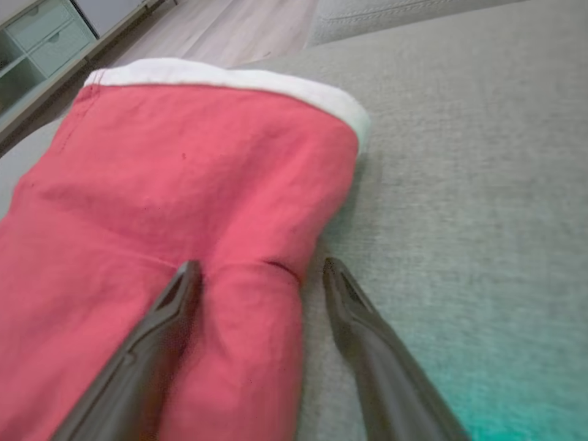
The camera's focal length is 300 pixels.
**In this picture, how far from the camera is pixel (86,192) in metres? No need to be exact. Leave out the unit.**
0.11

**Pixel (46,252) is how far from the camera in metres? No need to be exact. Leave out the unit.**
0.10

**Find out if pixel (405,82) is farther than 0.4 m from the camera
Write 1 for yes and 0 for no.**
0

**Order pixel (550,200) and pixel (218,21) by distance to the camera: which is closest?**
pixel (550,200)

**How far away from the viewer does pixel (408,257) sit in metres? No need to be exact. Leave out the unit.**
0.10

**If I drew a straight line from pixel (46,252) to pixel (550,200), how long would it be in metres? No need to be exact. Leave out the unit.**
0.17

